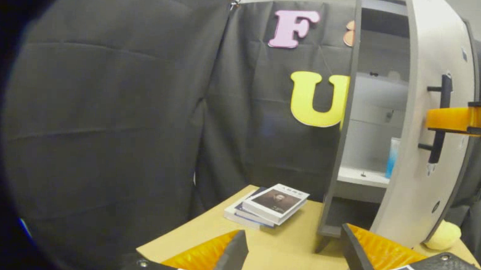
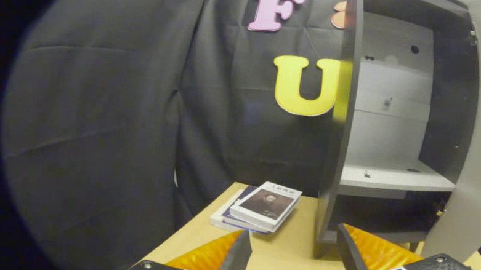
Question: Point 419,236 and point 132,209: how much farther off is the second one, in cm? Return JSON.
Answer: {"answer_cm": 66.6}

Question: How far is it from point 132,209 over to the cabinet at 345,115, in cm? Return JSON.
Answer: {"answer_cm": 123.9}

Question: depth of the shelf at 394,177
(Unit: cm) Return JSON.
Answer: {"answer_cm": 39.9}

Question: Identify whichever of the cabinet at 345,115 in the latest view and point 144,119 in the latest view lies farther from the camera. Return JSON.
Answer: {"answer": "point 144,119 in the latest view"}

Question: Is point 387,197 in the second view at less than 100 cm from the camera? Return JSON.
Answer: {"answer": true}

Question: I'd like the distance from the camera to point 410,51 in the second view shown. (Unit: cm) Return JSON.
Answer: {"answer_cm": 51.1}

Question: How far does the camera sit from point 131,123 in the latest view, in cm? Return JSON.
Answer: {"answer_cm": 90.3}

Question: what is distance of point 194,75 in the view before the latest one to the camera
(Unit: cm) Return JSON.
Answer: {"answer_cm": 111.2}

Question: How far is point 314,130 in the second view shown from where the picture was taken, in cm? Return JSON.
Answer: {"answer_cm": 92.2}

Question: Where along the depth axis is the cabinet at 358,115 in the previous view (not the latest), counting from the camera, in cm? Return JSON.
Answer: {"answer_cm": 69.3}

